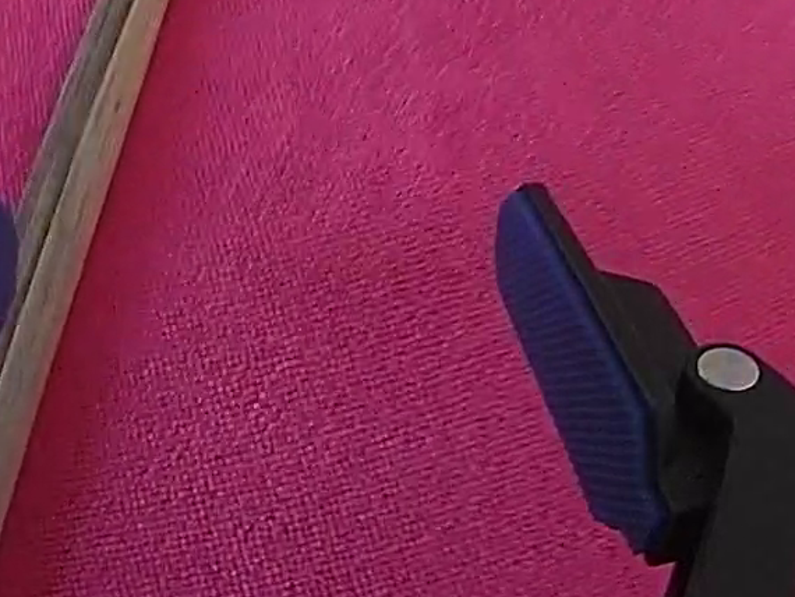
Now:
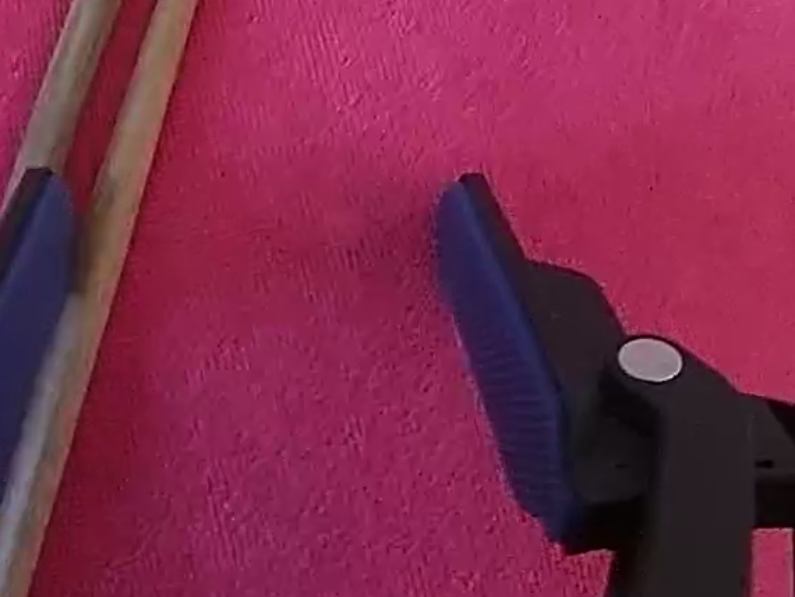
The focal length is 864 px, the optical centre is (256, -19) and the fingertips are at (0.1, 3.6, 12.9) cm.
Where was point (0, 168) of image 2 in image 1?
[39, 130]
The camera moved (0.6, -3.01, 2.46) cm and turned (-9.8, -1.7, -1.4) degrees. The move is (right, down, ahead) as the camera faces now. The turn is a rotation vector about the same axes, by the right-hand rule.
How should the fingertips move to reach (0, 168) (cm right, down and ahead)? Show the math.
Match in image 1: (39, 130)
Lens distortion: small
Without the rotation = (39, 130) rotated by (9.8, 1.7, 1.4) degrees = (67, -25)
Disparity in y = -25 - 168 = -193 px
Pixels from centre = -25 - (-19) = -6 px
Depth = (focal length * move down - pixels from centre * move ahead) / disparity = (864 * (-3.01) - (-6) * 2.46) / (-193) = (-2600.64 - (-14.76)) / (-193) = -2585.88 / (-193) = 13.4 cm
Right of the camera ≈ -4.2 cm
Down from the camera ≈ 3.0 cm
Offset = (right, down, depth) - fingertips = (-4.2, 3.0, 13.4) - (0.1, 3.6, 12.9) = (-4.3, -0.6, 0.5) cm
Between the fingers? maybe
